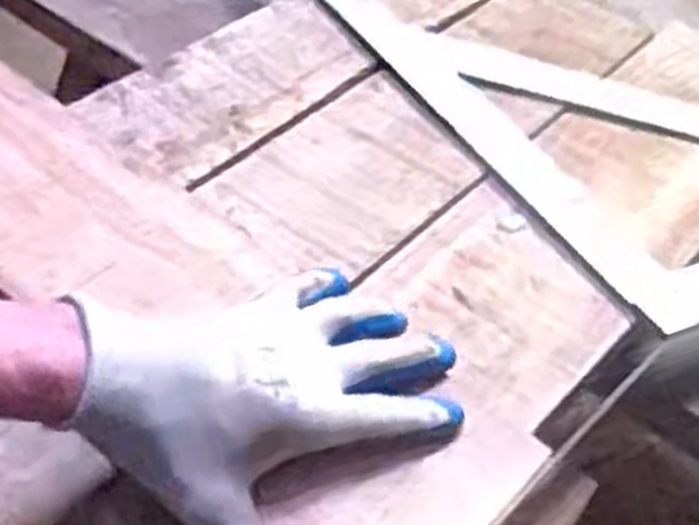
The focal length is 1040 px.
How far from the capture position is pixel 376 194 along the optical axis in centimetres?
69.6

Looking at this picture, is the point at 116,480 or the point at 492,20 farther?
the point at 492,20

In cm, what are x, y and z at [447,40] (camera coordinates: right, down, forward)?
(7.7, -17.6, 84.2)

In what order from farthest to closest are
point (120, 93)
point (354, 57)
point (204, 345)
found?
1. point (354, 57)
2. point (120, 93)
3. point (204, 345)

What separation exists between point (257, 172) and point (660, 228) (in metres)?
0.271

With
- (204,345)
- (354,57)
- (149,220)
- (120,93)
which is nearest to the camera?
(204,345)

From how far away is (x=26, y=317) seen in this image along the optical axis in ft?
1.398

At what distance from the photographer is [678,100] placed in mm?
838

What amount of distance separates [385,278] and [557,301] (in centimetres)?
10.5

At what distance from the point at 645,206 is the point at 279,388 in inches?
14.55

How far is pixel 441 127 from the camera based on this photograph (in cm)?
75.2

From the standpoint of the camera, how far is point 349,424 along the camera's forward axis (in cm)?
48.2

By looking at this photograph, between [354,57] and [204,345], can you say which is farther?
[354,57]

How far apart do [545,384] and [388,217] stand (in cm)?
15.4

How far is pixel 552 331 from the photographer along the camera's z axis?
0.627m

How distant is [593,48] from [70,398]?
1.986ft

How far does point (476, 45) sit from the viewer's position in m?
0.846

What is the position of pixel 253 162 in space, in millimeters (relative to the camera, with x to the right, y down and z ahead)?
(-65, -68, 701)

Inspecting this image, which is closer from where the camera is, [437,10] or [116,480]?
[116,480]

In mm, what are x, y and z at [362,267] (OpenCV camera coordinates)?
(7, 3, 644)

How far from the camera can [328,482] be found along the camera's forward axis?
0.482m

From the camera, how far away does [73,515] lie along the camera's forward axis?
0.497 metres

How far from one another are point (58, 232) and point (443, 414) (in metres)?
0.239
